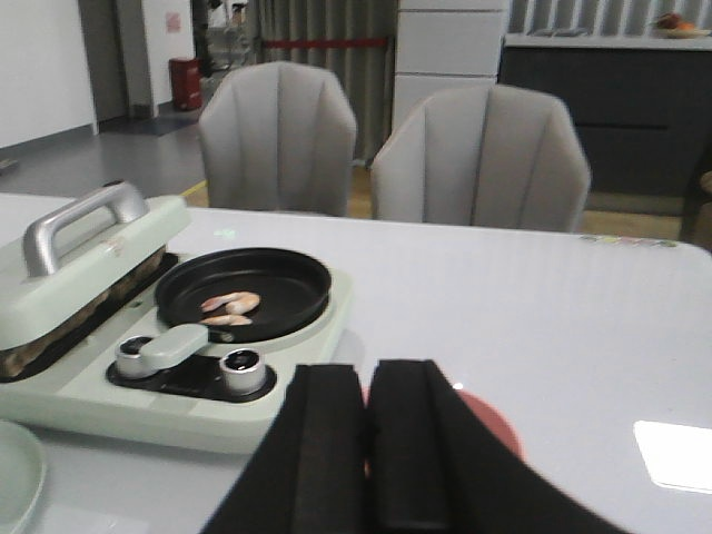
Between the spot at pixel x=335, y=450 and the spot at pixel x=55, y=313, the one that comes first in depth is the spot at pixel x=335, y=450.
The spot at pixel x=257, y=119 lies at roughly 5.8ft from the camera.
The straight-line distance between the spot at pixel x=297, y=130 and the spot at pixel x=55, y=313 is 4.7ft.
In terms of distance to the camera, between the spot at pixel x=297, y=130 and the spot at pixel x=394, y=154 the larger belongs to the spot at pixel x=297, y=130.
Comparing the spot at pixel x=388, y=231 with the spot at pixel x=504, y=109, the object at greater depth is the spot at pixel x=504, y=109.
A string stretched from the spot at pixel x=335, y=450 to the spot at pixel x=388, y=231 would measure 2.6ft.
